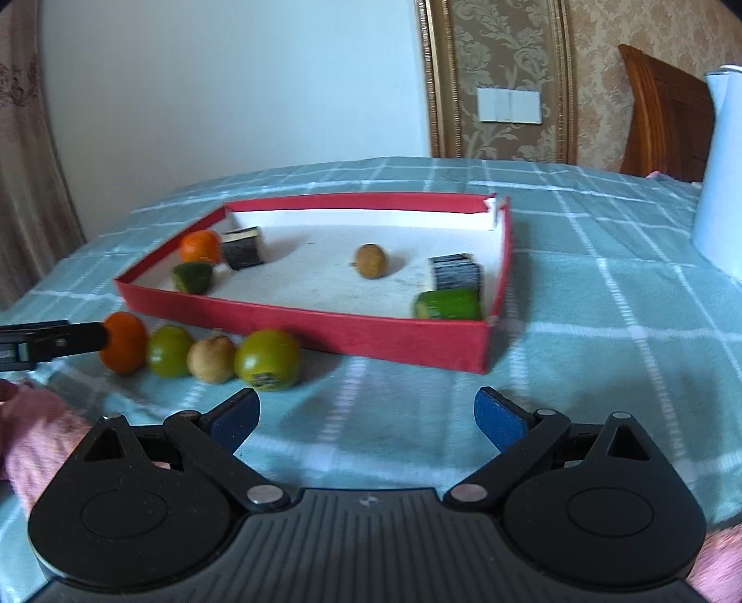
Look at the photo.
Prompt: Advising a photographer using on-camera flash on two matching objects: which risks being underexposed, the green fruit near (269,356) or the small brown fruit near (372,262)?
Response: the small brown fruit

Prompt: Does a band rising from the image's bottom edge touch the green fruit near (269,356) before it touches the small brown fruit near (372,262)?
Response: yes

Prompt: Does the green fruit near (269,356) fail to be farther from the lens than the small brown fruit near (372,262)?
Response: yes

